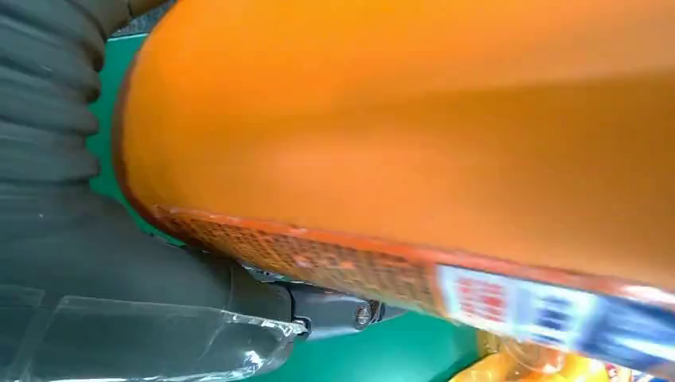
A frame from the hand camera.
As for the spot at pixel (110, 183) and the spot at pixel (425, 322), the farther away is the spot at pixel (425, 322).
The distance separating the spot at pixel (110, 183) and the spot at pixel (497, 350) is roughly 409 millimeters.
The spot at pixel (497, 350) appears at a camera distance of 387 millimeters.
